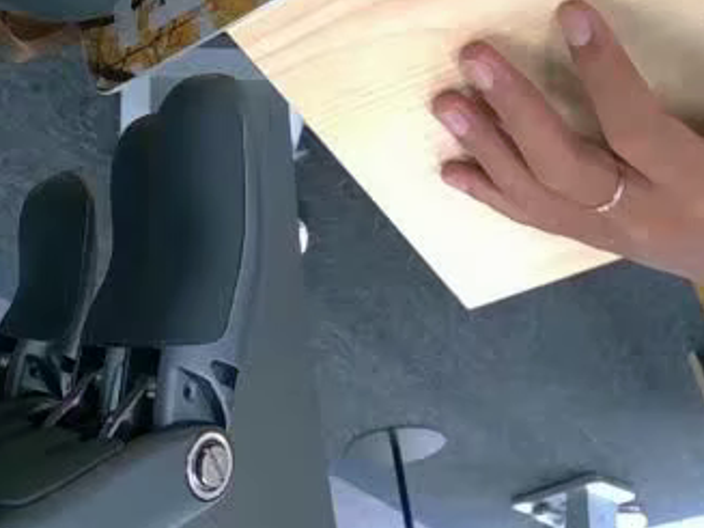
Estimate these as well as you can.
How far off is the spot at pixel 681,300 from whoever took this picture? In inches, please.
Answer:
95.0 inches
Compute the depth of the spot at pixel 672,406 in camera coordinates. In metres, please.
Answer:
3.002 metres
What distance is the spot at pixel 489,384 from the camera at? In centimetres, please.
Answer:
261.2 centimetres
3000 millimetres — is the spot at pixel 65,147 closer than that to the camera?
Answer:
Yes
